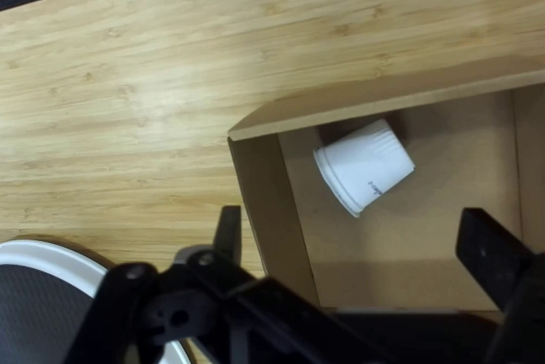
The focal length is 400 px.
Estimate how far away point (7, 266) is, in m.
0.398
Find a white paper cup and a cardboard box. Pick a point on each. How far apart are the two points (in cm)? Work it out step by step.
White paper cup: pixel (363, 163), depth ≈ 22.7 cm
Cardboard box: pixel (482, 127), depth ≈ 24.0 cm
Difference across the image ≈ 7.7 cm
Depth difference = 24.0 - 22.7 = 1.3 cm
Distance = sqrt(difference across the image^2 + depth difference^2) = sqrt(7.7^2 + 1.3^2) = 7.8 cm
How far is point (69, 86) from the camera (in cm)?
32.2
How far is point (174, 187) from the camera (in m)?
0.327
